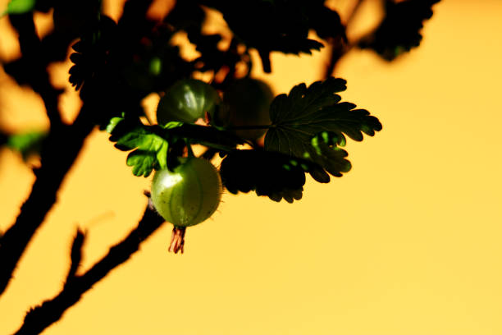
Operator: How wide is the gooseberry at (187,192) where the fingers would close on it? Answer in mm.
Robot: 16 millimetres.
Operator: check: width of the lobed leaf at (317,126) < 10 millimetres?
Robot: No.
